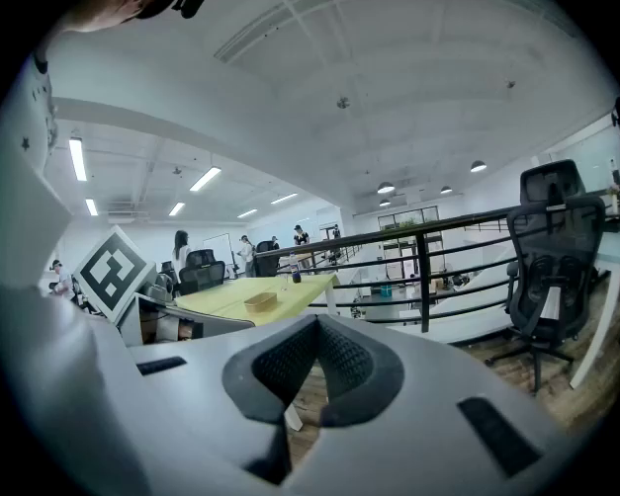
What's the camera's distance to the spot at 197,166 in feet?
10.4
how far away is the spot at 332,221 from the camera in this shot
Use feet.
19.6
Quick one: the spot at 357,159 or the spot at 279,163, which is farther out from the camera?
spot at 357,159
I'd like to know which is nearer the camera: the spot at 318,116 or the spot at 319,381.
spot at 319,381
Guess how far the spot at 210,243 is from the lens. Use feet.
14.2
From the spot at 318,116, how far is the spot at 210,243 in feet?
15.2
